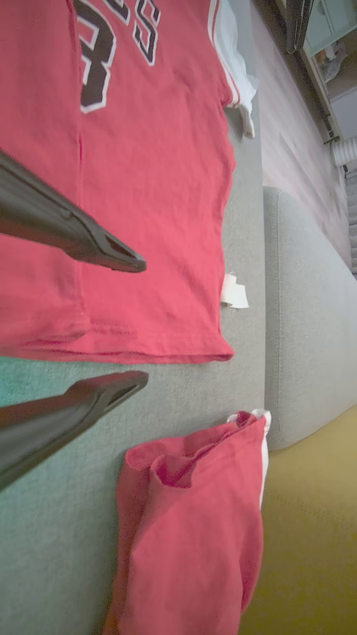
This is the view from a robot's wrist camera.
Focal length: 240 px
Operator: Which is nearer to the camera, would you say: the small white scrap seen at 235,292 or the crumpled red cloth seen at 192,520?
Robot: crumpled red cloth
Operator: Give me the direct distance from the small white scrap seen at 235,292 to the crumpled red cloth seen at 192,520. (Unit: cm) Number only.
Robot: 18.6
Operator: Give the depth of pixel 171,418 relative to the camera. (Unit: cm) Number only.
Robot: 17.9
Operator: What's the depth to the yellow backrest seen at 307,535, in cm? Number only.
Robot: 33.8
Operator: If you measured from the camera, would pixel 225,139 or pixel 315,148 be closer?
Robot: pixel 225,139
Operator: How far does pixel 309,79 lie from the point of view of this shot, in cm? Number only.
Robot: 211.9
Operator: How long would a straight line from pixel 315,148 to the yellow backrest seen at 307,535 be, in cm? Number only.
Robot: 272.9
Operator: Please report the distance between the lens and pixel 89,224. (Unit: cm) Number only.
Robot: 7.7
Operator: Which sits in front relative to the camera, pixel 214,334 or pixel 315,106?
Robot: pixel 214,334
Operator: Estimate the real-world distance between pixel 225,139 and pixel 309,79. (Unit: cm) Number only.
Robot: 309.5
